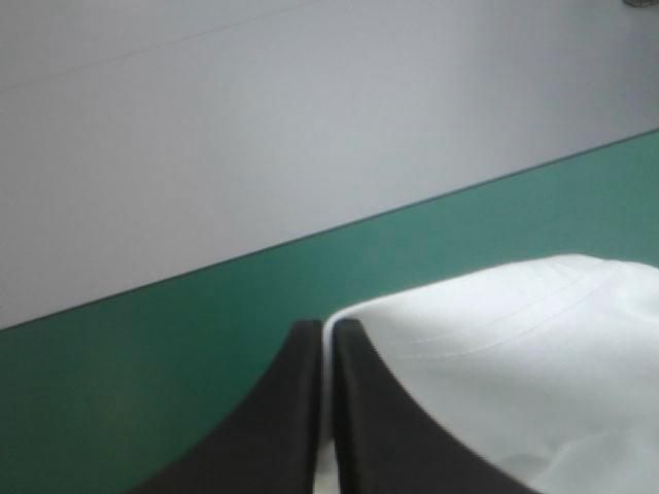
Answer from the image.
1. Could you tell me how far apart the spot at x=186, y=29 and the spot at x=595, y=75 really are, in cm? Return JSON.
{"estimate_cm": 45.3}
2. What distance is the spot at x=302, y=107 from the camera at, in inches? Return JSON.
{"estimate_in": 20.5}
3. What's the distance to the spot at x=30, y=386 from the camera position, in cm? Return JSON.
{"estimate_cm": 37.6}
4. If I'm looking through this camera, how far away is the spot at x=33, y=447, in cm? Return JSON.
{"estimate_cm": 34.8}
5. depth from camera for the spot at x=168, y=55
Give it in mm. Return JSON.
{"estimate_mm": 595}
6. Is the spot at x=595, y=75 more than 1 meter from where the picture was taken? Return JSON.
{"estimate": false}
